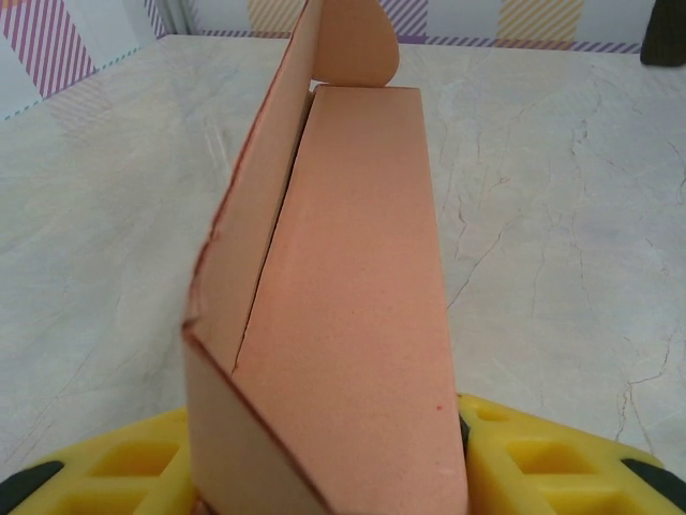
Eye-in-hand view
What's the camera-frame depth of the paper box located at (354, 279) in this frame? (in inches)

3.5

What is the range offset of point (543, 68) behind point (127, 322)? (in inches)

7.6

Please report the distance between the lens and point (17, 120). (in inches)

16.6

